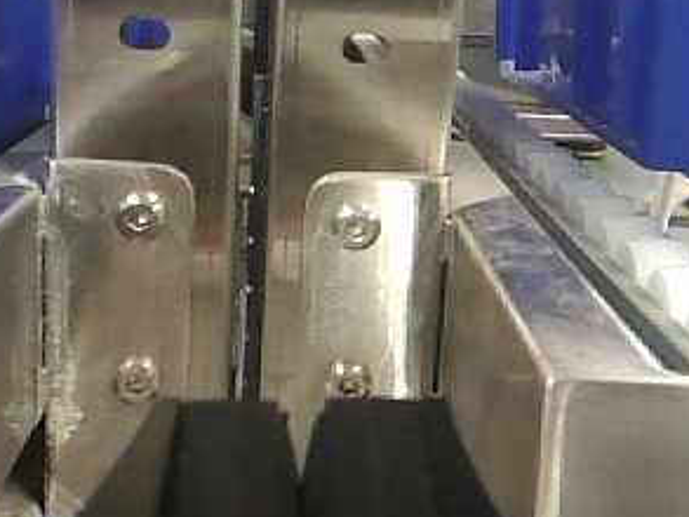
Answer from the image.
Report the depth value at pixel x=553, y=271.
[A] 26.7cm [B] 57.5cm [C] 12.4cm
A
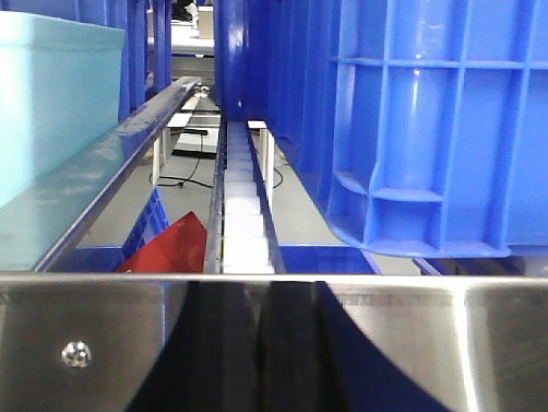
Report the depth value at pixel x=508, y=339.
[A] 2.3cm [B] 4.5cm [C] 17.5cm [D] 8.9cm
C
